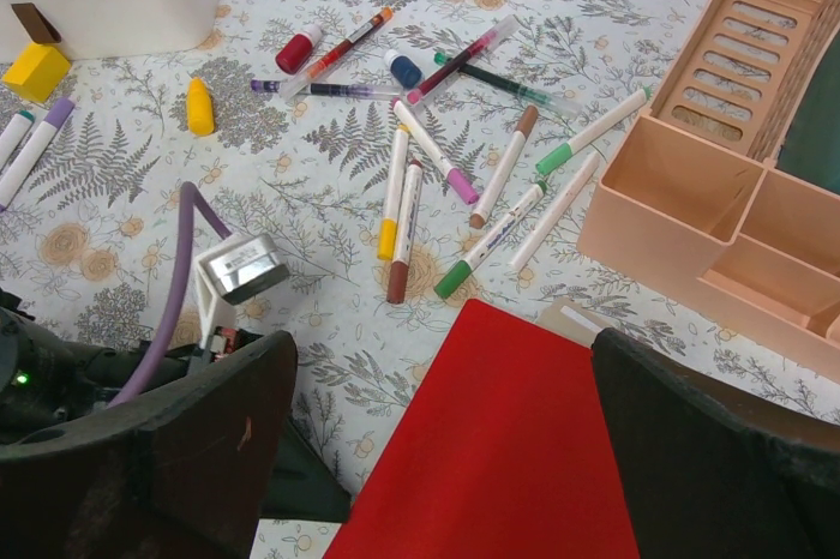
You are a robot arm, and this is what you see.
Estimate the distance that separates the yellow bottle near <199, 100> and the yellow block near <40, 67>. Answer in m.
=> about 0.166 metres
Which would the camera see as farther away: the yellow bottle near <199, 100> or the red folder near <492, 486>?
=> the yellow bottle
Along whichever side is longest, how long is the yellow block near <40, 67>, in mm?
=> about 56 millimetres
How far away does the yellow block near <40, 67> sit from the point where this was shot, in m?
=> about 0.478 metres
